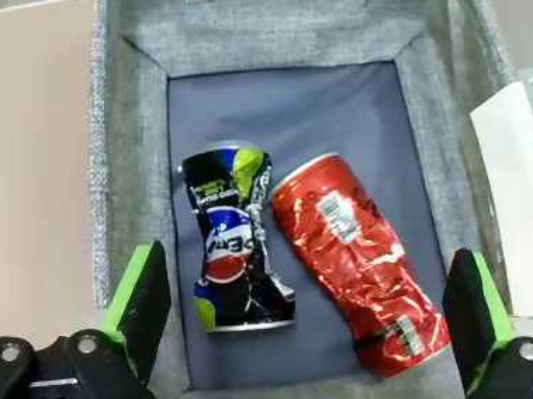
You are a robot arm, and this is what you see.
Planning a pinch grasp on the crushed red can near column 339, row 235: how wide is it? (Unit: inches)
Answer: approx. 1.9 inches
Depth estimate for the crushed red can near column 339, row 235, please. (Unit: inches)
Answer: approx. 10.5 inches
